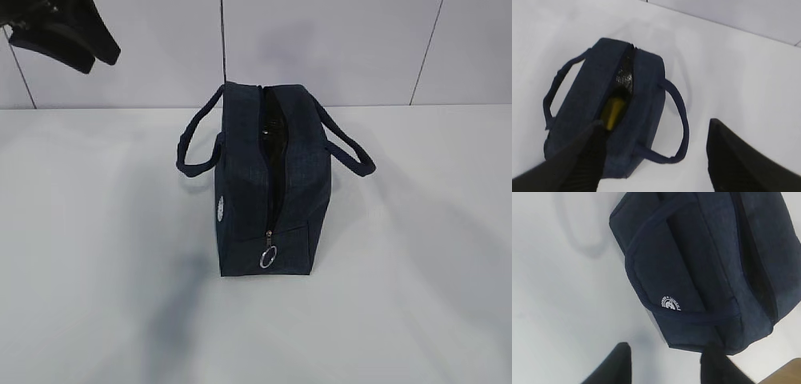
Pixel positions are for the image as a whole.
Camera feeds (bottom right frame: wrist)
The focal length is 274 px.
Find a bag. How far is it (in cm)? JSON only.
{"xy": [706, 259], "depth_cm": 27.7}
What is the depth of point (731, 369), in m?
0.09
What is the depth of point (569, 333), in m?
0.38
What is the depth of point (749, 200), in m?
0.30
